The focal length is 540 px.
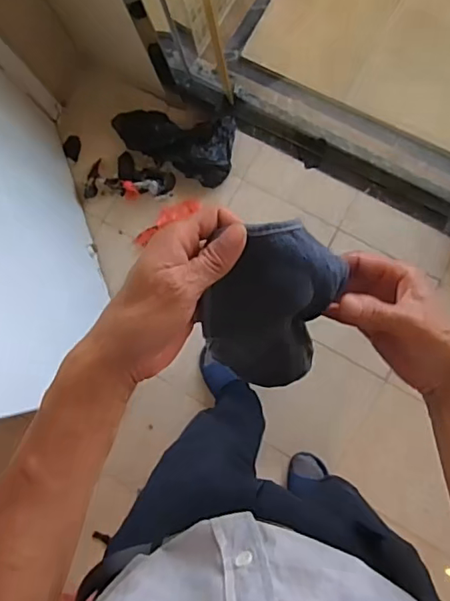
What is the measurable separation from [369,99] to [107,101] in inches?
30.54

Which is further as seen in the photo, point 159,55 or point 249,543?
point 159,55

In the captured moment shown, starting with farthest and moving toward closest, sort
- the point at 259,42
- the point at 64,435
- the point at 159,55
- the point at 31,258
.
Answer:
the point at 259,42 → the point at 159,55 → the point at 31,258 → the point at 64,435

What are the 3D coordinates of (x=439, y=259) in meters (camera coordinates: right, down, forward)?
(0.546, -0.107, 1.393)

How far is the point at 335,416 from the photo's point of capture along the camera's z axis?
1.69 meters

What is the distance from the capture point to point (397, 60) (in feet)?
5.04

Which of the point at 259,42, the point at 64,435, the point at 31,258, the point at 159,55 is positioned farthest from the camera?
the point at 259,42

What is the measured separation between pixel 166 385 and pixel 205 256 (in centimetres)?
112.3

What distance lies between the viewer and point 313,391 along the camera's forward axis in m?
1.71

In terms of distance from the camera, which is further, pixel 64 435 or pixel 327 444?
pixel 327 444

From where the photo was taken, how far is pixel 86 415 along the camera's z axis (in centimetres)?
35.4

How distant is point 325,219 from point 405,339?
43.59 inches

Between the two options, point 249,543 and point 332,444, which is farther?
point 332,444

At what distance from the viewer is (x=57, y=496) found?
36.1cm

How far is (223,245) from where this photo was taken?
0.35 metres

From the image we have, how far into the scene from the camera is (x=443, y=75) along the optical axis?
1510 millimetres

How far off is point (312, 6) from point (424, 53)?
355 mm

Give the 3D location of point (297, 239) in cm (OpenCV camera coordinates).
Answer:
(5.0, -4.3, 37.5)

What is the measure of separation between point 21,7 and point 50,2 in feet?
0.25

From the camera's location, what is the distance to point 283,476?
1.40 meters

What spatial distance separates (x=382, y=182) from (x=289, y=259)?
46.02 inches

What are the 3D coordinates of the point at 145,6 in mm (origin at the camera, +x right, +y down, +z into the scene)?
(-165, -610, 1080)

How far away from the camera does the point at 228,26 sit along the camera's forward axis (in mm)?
1514
